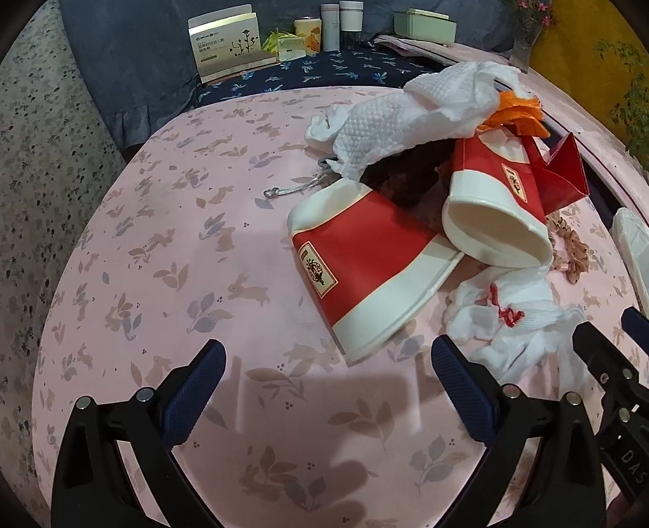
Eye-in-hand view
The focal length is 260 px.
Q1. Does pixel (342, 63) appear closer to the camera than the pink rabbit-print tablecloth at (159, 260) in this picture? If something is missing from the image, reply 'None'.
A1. No.

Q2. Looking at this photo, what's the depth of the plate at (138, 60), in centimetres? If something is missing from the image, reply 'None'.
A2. None

